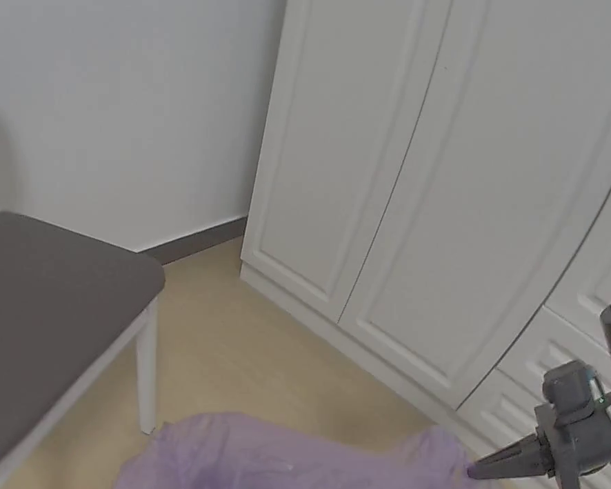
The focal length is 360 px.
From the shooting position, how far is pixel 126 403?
68.8cm

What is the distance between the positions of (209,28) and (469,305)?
0.978m

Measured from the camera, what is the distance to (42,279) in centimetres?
37.2

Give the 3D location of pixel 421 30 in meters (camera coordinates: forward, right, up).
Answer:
(0.700, 0.253, 0.442)

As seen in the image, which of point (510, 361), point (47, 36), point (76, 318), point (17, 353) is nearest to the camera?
point (17, 353)

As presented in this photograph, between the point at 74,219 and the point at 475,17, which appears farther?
the point at 74,219

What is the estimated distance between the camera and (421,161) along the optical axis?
0.787 m

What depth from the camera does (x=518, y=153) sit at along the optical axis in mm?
669

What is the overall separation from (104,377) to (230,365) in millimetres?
330

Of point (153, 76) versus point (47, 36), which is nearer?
point (47, 36)

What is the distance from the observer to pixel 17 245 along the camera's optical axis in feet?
1.354

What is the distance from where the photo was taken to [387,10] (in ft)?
2.369

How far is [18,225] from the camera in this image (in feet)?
1.488

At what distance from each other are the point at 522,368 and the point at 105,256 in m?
0.870

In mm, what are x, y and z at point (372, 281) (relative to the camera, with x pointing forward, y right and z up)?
(935, 175, -93)

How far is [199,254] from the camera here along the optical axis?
4.288 feet

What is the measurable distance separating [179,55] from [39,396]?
0.917 m

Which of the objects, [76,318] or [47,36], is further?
[47,36]

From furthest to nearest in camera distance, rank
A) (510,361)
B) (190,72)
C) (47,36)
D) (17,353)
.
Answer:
(190,72) > (510,361) > (47,36) > (17,353)

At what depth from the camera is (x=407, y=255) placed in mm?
863

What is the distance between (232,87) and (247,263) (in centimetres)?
57.8

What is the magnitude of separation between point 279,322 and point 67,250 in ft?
2.477

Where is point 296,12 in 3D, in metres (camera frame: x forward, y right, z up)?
(0.835, 0.001, 0.581)
